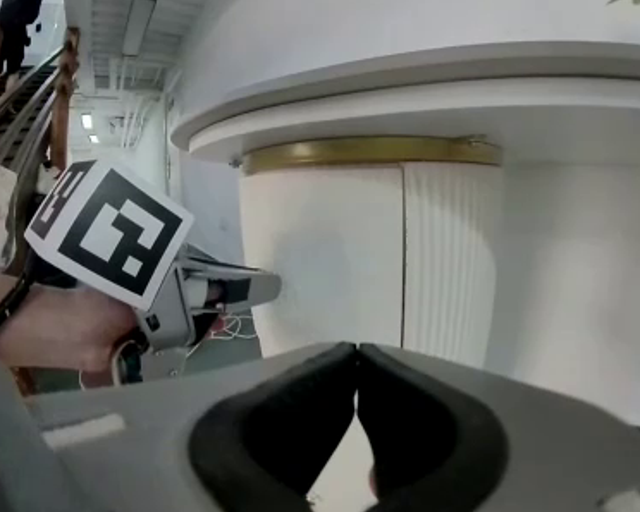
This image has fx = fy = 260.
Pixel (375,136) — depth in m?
0.21m
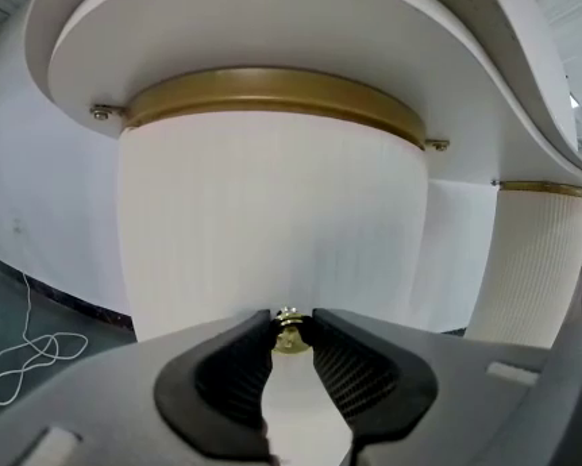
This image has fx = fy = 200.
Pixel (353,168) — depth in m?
0.12m
